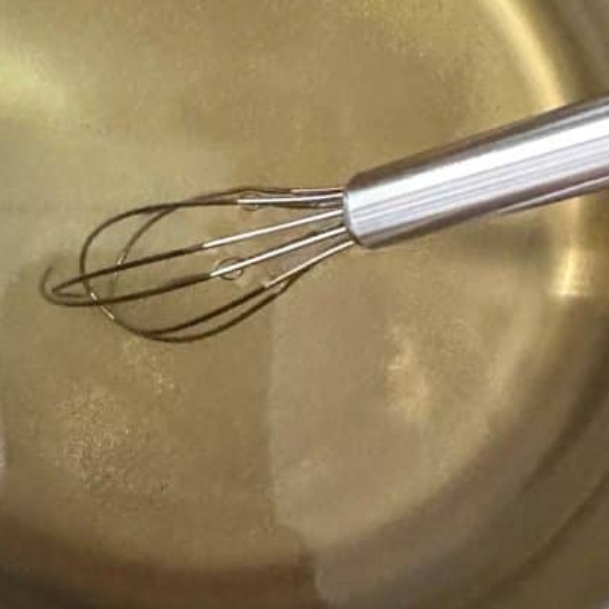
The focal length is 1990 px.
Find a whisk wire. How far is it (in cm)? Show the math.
Location: (207, 248)
Edges: (47, 298), (345, 223)
Size in the image = sqrt((345 - 47)**2 + (298 - 223)**2) = 307 px
Physical size ~ 5.7 cm
Distance from the camera = focal length * physical size / size in the image = 1990 * 5.7 / 307 = 36.9 cm
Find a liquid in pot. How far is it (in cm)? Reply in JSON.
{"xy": [191, 72], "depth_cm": 38.0}
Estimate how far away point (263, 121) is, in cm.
37.8
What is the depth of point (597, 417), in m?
0.355
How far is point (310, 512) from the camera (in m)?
0.364
